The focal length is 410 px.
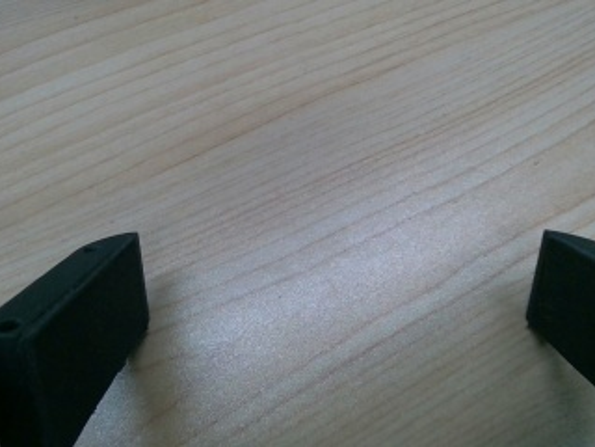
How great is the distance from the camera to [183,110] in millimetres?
149

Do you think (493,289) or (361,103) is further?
(361,103)

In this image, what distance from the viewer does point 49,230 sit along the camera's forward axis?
129 millimetres

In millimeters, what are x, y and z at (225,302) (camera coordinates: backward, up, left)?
(-119, -23, 21)

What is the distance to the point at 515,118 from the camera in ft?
0.480

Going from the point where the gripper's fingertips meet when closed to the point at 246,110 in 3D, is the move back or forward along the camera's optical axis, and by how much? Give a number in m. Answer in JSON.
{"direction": "forward", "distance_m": 0.036}

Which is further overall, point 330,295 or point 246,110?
point 246,110

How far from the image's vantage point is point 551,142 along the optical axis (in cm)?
14.1

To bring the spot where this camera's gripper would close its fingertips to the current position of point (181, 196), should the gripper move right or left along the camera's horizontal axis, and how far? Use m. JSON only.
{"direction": "left", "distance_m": 0.047}

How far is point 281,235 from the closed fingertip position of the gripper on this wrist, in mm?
19

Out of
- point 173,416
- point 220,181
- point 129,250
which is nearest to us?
point 129,250

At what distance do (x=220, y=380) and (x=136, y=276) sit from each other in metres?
0.040

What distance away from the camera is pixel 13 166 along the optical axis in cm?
13.9

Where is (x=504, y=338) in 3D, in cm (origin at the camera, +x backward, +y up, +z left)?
(-11.4, -3.2, -5.9)

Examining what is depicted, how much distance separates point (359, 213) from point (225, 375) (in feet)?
0.207

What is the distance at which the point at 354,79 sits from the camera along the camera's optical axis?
0.156 metres

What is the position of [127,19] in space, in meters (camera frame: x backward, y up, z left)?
(-0.171, 0.087, 0.073)

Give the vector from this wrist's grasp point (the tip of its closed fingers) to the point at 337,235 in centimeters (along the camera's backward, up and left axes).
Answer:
(-1.3, 0.4, -0.4)

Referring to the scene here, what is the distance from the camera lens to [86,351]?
6.9 cm

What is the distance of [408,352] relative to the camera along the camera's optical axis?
0.113m

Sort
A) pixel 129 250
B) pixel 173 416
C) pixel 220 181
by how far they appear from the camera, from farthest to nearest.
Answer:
pixel 220 181 → pixel 173 416 → pixel 129 250

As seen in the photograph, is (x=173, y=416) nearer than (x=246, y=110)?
Yes

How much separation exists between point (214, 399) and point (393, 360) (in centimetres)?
5.0

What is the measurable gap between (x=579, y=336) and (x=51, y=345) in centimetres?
9.7

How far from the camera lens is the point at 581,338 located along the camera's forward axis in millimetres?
82

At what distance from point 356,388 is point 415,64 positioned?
0.403ft

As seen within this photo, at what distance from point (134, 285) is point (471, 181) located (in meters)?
0.108
